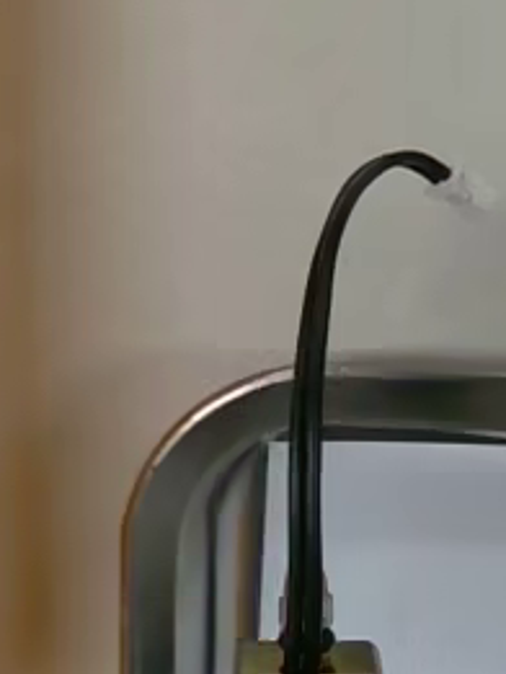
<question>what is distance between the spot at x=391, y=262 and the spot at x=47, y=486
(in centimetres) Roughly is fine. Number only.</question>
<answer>9</answer>
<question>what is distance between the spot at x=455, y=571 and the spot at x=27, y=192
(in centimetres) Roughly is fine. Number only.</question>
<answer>13</answer>
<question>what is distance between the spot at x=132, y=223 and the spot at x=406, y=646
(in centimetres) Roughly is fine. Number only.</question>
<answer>11</answer>
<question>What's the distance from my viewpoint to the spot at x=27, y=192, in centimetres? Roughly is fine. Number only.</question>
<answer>22</answer>
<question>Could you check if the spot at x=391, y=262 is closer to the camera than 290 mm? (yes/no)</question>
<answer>Yes.</answer>
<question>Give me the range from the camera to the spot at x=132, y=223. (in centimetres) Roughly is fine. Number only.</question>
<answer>22</answer>
